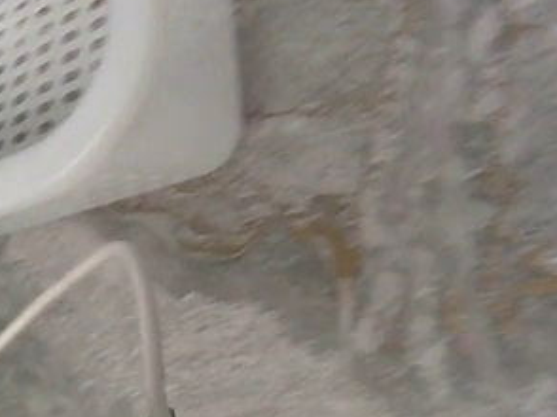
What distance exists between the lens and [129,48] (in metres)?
0.16

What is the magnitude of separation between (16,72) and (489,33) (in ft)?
0.67

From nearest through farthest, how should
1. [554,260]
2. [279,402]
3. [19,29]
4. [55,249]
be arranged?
[554,260] → [279,402] → [55,249] → [19,29]

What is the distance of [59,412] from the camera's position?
279 millimetres

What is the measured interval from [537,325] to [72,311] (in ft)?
0.56

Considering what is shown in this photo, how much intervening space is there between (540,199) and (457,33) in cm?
5.9

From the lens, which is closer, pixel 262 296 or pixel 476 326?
pixel 476 326

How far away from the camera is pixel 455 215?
0.22 metres

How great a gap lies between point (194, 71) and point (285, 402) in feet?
0.35

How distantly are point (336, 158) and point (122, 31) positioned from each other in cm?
10.5

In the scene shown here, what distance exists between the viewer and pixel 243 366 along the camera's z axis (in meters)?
0.25

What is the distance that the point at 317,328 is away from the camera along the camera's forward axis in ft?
0.78

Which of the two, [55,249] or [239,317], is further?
[55,249]

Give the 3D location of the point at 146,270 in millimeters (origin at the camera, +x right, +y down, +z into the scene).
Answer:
(-50, 23, 273)

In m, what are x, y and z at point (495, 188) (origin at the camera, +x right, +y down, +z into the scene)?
(0.060, -0.005, 0.221)

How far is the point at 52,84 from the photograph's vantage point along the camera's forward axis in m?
0.32

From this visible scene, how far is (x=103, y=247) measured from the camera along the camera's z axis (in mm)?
283

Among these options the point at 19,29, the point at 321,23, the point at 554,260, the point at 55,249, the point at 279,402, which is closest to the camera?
the point at 554,260

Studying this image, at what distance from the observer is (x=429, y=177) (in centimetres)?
23.1

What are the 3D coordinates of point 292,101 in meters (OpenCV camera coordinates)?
(0.004, -0.037, 0.260)

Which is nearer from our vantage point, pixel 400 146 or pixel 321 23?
pixel 400 146

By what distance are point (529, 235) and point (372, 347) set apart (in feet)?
0.18

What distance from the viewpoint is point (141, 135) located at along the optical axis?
0.20m
